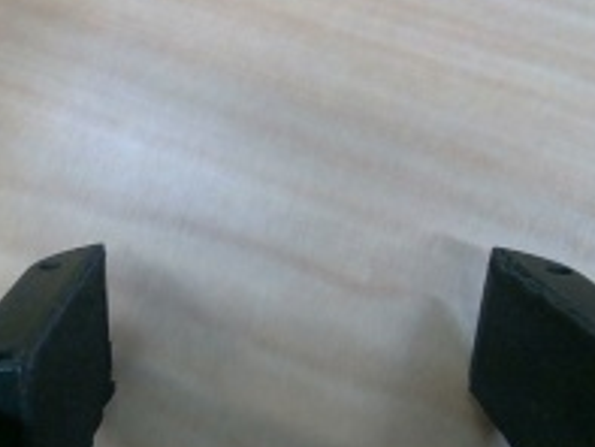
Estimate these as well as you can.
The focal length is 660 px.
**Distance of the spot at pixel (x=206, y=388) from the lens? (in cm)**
10.3 centimeters

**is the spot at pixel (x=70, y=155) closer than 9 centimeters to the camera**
Nope

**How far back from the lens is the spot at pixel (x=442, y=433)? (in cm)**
10.4 centimeters

